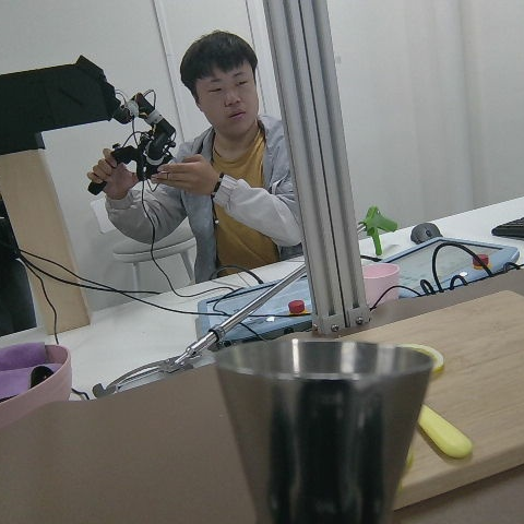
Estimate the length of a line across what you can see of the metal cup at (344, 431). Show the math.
Physical size ~ 7.1 cm
Edges: (235, 431), (413, 431)
Size in the image = 413 - 235 = 178 px
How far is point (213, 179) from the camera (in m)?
1.23
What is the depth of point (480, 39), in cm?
227.5
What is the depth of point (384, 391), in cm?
18.4
